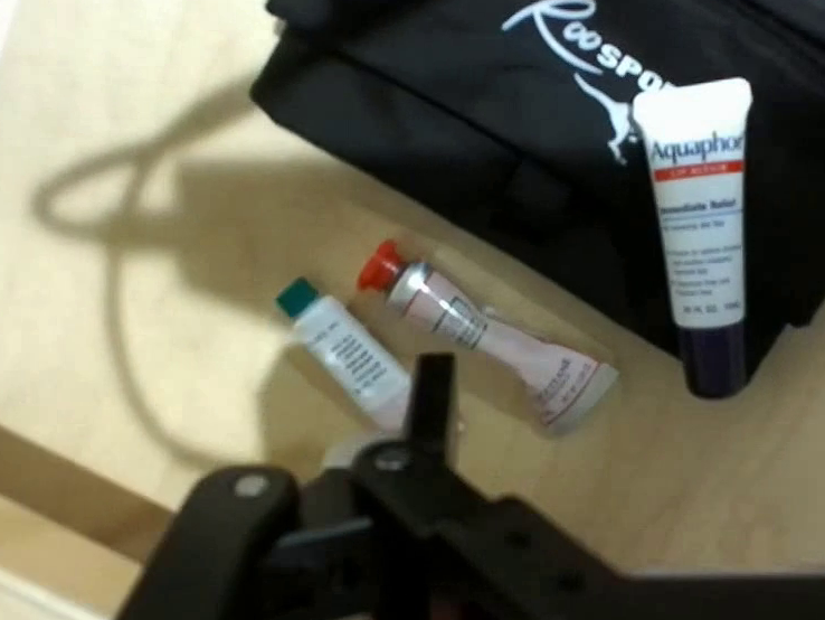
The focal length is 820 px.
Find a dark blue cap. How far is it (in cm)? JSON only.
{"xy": [710, 348], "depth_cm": 21.7}
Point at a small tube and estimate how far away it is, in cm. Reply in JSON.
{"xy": [566, 378], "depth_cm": 25.3}
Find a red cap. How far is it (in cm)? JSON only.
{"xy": [382, 270], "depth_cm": 24.7}
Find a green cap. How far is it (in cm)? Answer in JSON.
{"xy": [297, 294], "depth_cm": 25.3}
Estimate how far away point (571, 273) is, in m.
0.238
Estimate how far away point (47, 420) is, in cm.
28.1
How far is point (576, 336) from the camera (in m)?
0.254
